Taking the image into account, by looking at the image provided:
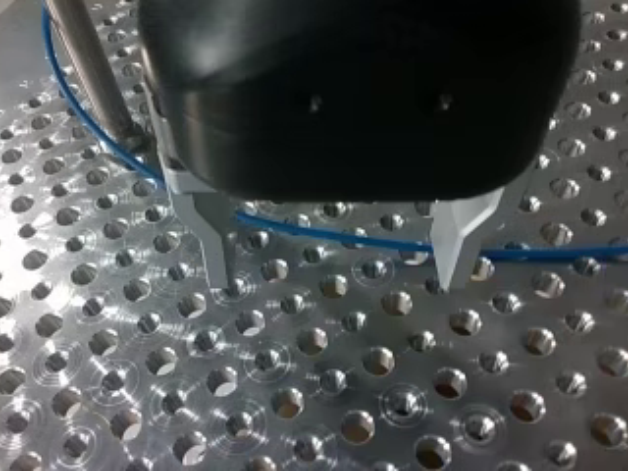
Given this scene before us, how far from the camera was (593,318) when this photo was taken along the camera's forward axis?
0.569ft

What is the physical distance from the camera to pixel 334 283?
0.619ft

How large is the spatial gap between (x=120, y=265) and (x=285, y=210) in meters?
0.058

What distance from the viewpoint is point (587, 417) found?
156 millimetres

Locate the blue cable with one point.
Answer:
(556, 254)

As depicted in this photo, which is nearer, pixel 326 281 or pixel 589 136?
pixel 326 281

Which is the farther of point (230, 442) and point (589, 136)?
point (589, 136)

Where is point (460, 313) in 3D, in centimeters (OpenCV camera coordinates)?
(4.3, 2.3, 17.8)

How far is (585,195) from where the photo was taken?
201 mm

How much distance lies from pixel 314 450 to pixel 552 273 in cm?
8.9

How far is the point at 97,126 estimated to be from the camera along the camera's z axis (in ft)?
0.750

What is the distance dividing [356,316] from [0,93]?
190 millimetres

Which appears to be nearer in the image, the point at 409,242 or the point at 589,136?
the point at 409,242

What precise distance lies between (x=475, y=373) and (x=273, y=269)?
0.069 m

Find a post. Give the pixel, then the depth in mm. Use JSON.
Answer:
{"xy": [95, 75], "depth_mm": 200}

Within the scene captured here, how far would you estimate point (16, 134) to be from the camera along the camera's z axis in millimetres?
241

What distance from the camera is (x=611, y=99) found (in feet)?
0.759

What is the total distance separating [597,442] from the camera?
15.2 centimetres

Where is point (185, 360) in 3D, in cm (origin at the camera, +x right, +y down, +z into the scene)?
(-3.8, 3.7, 17.4)
